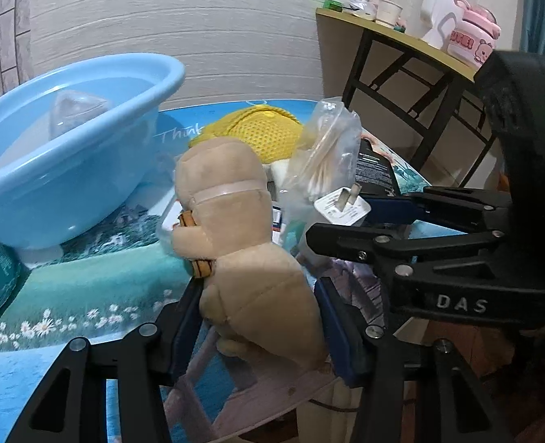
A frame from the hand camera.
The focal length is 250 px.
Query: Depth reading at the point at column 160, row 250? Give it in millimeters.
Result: 160 millimetres
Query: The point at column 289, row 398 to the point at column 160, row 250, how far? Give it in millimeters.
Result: 126 millimetres
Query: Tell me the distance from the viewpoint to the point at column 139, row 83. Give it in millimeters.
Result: 203 millimetres
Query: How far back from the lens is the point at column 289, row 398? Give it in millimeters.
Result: 112 millimetres
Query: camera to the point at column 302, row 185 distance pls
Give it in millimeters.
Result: 180 millimetres
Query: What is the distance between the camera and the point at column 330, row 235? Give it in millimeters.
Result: 135 millimetres
